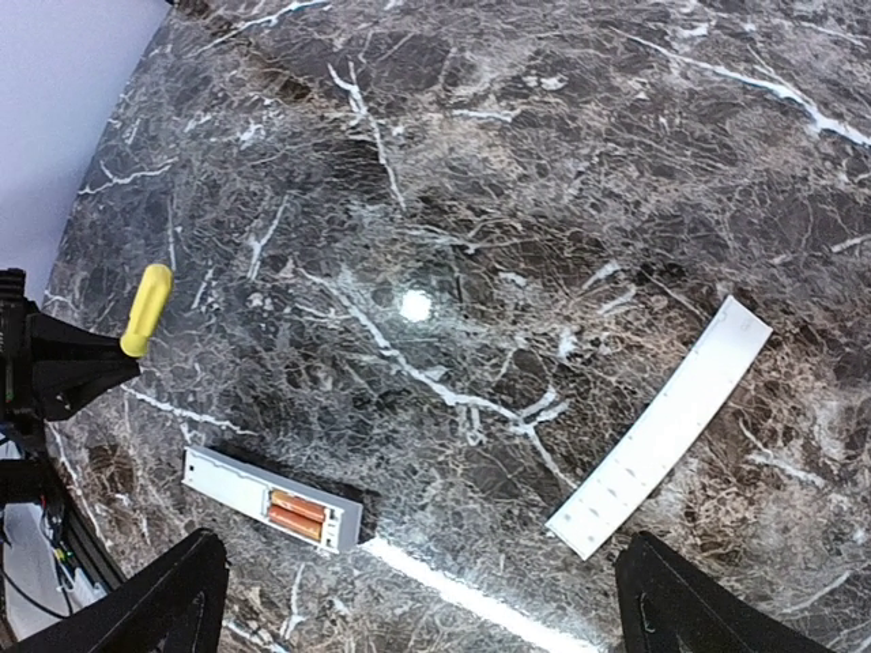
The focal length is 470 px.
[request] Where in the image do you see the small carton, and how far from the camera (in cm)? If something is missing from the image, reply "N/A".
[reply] N/A
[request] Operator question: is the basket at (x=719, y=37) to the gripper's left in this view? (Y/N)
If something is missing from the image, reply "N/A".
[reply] N/A
